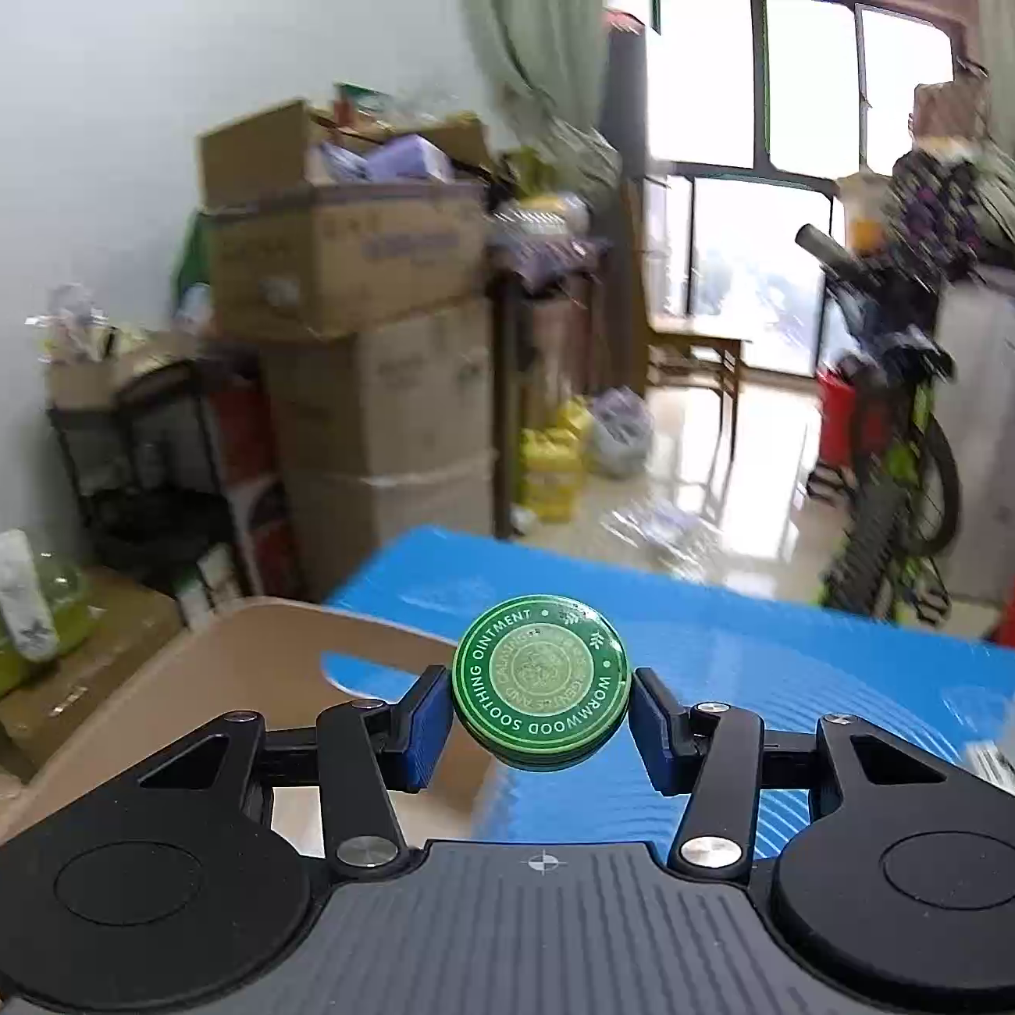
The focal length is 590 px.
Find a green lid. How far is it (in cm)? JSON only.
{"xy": [539, 674], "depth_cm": 12.2}
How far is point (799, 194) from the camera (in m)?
2.33
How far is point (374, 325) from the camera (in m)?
0.83
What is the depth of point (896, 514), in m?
0.61
